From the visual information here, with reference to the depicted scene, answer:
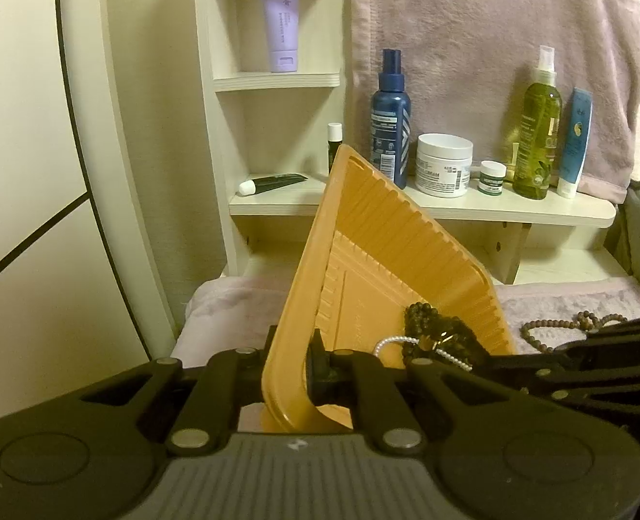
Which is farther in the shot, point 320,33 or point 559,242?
point 559,242

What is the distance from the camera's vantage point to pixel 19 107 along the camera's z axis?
262mm

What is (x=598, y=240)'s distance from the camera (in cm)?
45.3

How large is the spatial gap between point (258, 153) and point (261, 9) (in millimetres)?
177

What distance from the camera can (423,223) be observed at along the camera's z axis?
33.0 cm

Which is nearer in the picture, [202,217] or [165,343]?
[202,217]

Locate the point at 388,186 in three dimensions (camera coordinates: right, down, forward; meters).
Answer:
(0.061, -0.064, 0.308)

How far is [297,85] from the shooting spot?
0.294 m

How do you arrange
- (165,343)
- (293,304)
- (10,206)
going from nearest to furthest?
1. (293,304)
2. (10,206)
3. (165,343)

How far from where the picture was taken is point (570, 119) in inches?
13.67

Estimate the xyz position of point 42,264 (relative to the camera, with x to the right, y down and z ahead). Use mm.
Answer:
(-324, 8, 333)

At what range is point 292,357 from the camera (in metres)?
0.101

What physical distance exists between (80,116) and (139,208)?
155mm

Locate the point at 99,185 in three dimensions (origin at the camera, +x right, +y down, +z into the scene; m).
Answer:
(-0.295, -0.099, 0.412)

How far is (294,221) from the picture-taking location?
1.509 feet

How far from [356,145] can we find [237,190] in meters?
0.144

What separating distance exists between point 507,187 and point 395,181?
0.154 m

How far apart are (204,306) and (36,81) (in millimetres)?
332

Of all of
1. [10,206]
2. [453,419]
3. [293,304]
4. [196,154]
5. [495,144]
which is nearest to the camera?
[453,419]

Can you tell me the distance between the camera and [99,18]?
0.965 feet

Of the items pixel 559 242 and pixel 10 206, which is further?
pixel 559 242

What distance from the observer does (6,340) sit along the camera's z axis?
10.69 inches

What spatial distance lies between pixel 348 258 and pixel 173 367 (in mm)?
236
